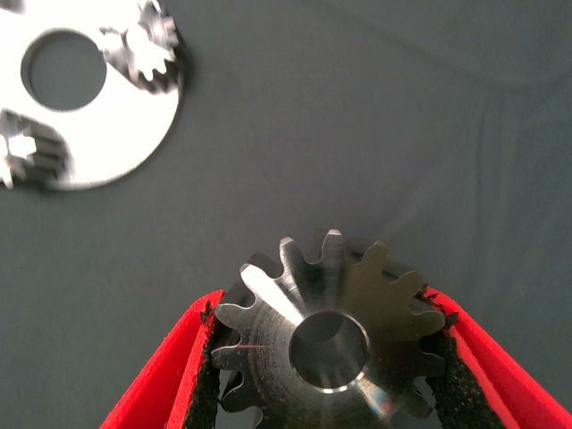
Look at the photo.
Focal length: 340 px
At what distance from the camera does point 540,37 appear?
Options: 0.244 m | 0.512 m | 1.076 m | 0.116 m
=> 0.244 m
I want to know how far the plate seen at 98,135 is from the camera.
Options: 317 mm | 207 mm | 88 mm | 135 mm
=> 207 mm
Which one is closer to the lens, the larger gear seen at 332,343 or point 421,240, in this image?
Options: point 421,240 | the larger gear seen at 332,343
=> the larger gear seen at 332,343
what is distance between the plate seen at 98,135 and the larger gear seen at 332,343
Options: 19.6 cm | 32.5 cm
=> 19.6 cm
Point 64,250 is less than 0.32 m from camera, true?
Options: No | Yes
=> Yes
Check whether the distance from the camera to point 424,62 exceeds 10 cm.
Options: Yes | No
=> Yes
